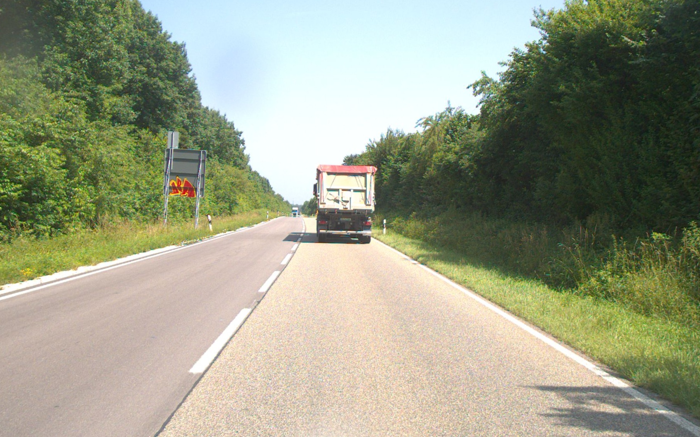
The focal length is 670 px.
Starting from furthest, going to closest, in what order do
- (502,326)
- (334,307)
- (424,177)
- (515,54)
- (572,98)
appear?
(424,177) > (515,54) > (572,98) > (334,307) > (502,326)

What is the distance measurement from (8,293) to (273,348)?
6301 mm

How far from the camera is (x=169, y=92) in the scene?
6418cm

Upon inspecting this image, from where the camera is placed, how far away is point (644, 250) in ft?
41.7

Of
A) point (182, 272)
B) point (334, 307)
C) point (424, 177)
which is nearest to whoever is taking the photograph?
point (334, 307)

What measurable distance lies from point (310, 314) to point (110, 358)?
3522mm

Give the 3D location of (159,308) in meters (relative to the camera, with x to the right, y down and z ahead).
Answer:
(-2.85, 1.29, 10.06)

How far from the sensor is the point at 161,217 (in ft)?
120

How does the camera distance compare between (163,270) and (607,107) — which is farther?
(607,107)

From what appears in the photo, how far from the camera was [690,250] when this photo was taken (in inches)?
443

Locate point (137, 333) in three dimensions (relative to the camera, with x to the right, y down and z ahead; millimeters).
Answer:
(-2535, 1314, 8010)

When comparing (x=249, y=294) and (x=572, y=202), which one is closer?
(x=249, y=294)

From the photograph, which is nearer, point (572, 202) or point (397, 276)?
point (397, 276)

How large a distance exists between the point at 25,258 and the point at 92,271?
57.8 inches

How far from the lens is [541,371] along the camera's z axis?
656 cm

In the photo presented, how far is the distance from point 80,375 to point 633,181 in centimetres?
1449

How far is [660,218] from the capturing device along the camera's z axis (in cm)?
1516

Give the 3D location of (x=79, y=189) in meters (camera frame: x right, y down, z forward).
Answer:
(-10.77, -1.09, 26.60)

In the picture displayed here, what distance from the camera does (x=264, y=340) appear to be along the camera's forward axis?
7.86m

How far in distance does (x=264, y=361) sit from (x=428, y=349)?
6.08 ft

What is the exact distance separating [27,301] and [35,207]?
13061 mm

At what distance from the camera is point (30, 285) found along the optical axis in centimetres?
1259

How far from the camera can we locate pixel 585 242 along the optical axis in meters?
16.3
